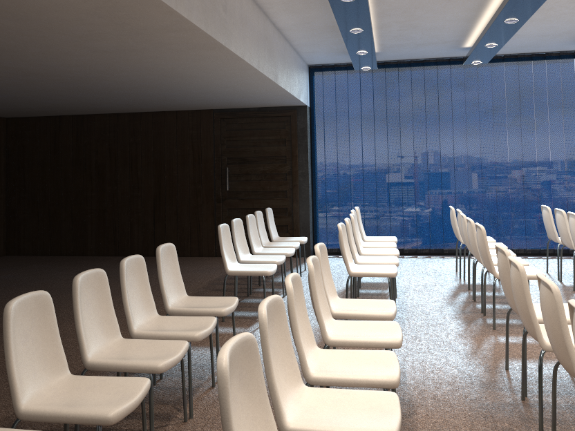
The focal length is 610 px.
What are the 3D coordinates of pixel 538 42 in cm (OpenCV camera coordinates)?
(358, -246, 846)

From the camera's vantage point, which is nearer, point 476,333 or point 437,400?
point 437,400

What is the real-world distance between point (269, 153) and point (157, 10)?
625 cm

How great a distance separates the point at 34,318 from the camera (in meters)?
2.86

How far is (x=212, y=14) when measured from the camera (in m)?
4.49

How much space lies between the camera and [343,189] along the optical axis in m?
9.97

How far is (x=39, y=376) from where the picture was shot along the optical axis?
9.30ft

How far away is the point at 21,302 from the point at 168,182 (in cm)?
757

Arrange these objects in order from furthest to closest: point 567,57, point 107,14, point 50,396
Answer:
point 567,57
point 107,14
point 50,396

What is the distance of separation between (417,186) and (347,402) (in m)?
7.42

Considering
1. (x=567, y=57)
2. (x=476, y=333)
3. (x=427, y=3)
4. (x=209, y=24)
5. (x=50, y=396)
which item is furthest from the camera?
(x=567, y=57)

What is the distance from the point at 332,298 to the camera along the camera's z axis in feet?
14.8

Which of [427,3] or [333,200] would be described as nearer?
[427,3]

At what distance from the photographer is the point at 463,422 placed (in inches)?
142

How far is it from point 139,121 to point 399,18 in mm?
5149

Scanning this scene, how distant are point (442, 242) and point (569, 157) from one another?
2.32 metres

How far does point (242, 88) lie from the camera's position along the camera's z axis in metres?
7.51

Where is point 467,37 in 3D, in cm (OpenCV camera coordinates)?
(244, -240, 800)

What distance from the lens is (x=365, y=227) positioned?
994 cm

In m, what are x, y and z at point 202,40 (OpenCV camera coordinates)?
(-0.67, -1.37, 4.60)

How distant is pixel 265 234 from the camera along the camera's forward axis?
318 inches

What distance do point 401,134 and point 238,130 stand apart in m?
2.67

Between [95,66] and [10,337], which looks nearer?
[10,337]
